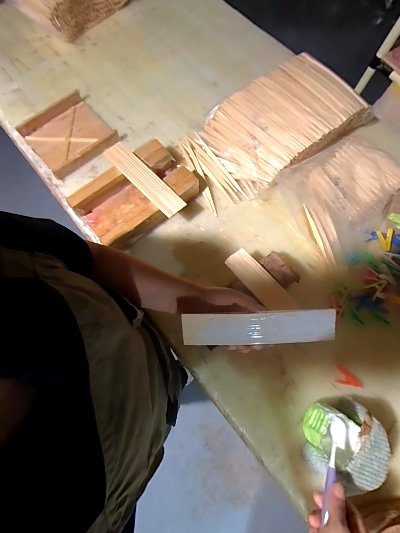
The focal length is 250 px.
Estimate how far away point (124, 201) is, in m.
0.58
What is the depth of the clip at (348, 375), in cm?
52.5
